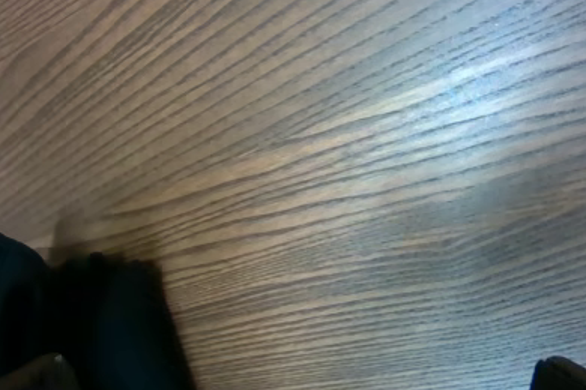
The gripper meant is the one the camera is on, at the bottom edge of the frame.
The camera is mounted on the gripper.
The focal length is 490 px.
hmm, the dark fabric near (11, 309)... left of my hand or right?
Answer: left
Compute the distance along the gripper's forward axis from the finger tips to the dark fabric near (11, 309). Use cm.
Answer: 14.2 cm
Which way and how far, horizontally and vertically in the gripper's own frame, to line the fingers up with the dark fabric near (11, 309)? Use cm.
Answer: left 15.9 cm, down 9.1 cm
